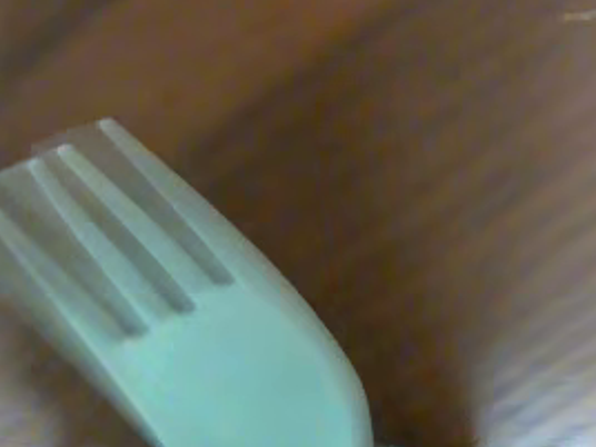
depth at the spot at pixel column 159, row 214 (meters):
0.084
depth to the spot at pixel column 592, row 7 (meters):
0.078
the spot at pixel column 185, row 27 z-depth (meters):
0.080
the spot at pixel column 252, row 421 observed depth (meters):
0.088
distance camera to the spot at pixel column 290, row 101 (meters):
0.081
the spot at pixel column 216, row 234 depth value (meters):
0.084
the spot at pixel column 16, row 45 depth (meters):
0.081
